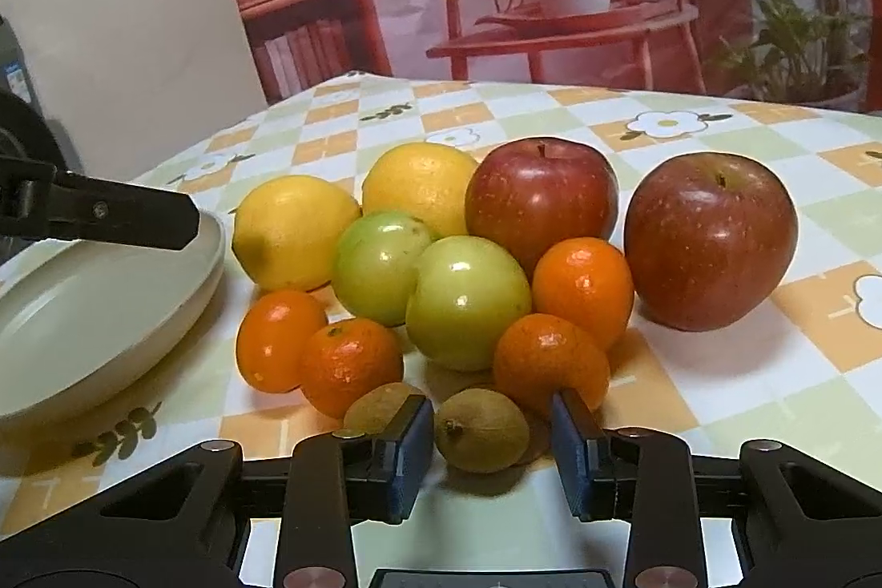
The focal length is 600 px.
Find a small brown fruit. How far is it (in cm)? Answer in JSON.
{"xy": [481, 428], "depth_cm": 16.6}
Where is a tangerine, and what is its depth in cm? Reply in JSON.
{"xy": [583, 283], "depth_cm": 19.7}
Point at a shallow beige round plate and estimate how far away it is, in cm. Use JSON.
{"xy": [76, 330], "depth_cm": 28.8}
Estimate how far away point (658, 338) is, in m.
0.215
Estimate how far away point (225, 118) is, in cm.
119.4
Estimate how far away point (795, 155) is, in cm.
32.3
